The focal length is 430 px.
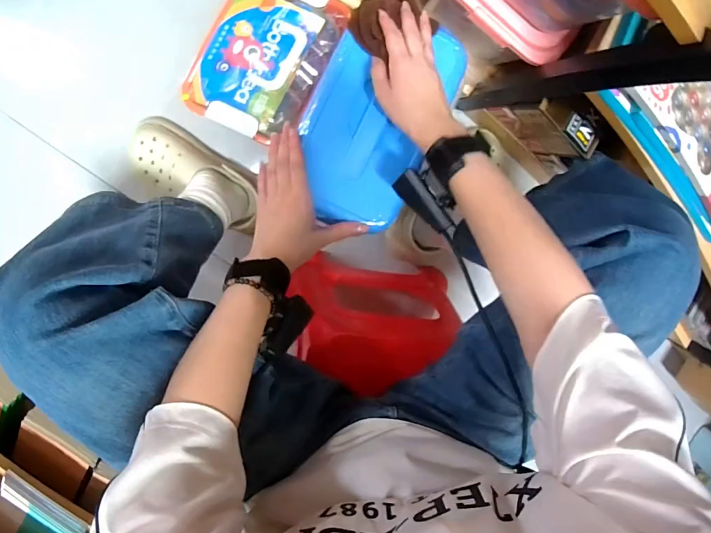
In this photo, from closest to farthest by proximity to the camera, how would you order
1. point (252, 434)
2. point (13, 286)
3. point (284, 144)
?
1. point (13, 286)
2. point (252, 434)
3. point (284, 144)

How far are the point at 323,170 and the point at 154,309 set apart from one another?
229 millimetres

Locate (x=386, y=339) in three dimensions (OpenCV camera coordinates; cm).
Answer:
(3.9, 9.1, 53.2)

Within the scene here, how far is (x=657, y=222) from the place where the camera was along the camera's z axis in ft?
1.067

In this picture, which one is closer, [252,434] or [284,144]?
[252,434]

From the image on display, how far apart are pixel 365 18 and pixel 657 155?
0.373 metres

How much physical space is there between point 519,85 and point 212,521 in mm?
616

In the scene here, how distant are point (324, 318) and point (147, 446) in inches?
12.95

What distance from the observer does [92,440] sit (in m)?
0.292

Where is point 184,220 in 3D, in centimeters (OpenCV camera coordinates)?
(-19.1, -5.2, 45.5)

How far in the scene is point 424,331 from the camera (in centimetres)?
57.2

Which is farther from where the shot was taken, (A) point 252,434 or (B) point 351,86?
(B) point 351,86

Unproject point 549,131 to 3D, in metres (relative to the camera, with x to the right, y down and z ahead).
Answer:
(0.272, -0.183, 0.529)

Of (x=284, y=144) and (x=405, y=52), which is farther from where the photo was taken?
(x=284, y=144)

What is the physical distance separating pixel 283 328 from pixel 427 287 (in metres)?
0.353

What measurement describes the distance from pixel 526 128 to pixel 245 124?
1.334 feet

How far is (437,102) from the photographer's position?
37.9 centimetres

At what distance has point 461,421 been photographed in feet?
1.389

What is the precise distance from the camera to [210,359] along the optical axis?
0.318 meters

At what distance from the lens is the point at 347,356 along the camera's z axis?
1.692 ft

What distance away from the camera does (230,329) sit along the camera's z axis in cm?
33.8

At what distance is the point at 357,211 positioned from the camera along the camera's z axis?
0.465 m

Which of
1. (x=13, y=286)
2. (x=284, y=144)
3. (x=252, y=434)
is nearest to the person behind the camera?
(x=13, y=286)
